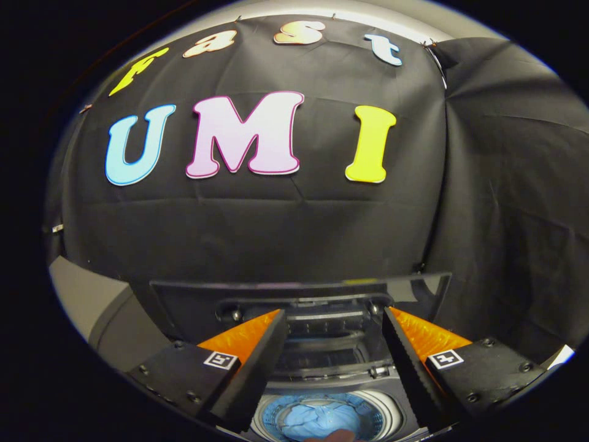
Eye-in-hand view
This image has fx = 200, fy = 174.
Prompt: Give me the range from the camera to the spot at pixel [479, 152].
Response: 43.7 cm or so.

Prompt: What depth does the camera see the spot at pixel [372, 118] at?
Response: 55.6 cm from the camera.

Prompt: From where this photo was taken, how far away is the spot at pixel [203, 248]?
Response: It's roughly 61.4 cm from the lens.

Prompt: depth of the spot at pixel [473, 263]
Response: That's 48.0 cm.

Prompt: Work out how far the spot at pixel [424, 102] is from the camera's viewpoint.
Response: Estimated at 53.8 cm.

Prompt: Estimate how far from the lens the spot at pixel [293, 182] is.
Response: I'd say 59.4 cm.

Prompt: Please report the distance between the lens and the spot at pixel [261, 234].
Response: The spot at pixel [261, 234] sits about 62.2 cm away.

